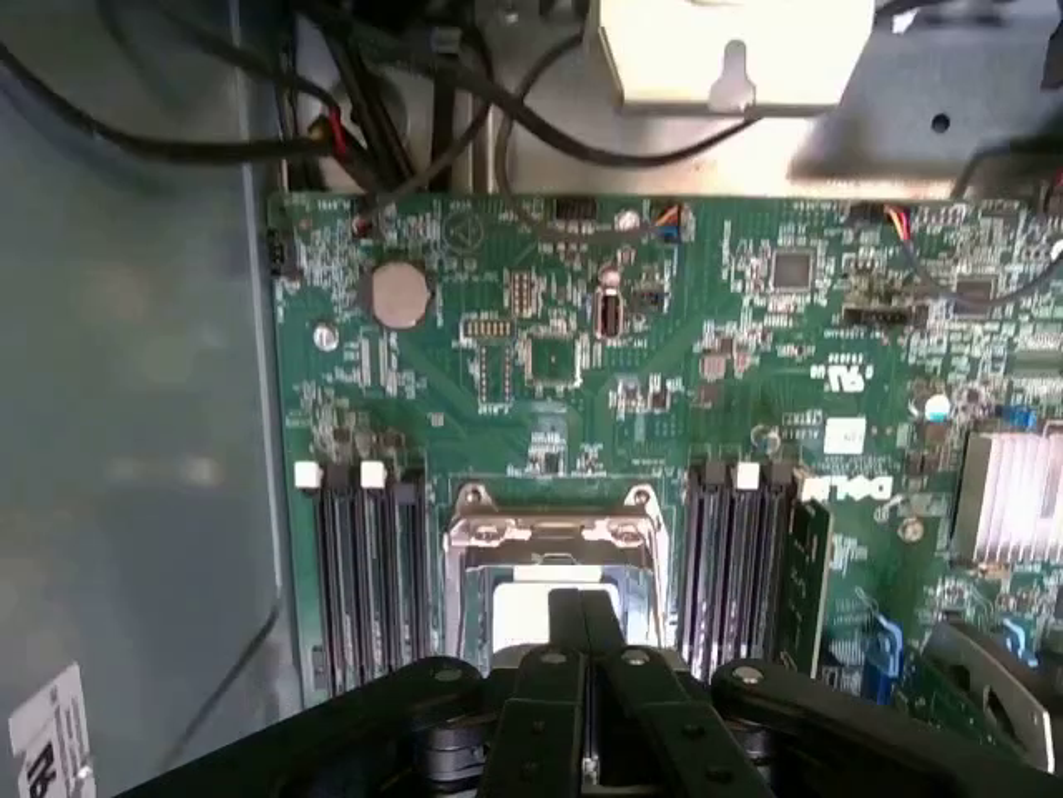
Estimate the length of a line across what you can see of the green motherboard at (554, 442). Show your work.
Real size ≈ 24.7 cm
Edges: (284, 449), (1041, 432)
Size in the image = √((1041 - 284)² + (449 - 432)²) = 757 px
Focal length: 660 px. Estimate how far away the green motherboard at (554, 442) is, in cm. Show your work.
Depth = focal length × real size / size in the image = 660 × 24.7 / 757 = 21.5 cm
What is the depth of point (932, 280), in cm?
20.3
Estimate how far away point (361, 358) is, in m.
0.210
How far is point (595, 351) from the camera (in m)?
0.209
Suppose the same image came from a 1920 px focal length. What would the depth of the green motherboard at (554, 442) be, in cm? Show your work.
Depth = focal length × real size / size in the image = 1920 × 24.7 / 757 = 62.6 cm
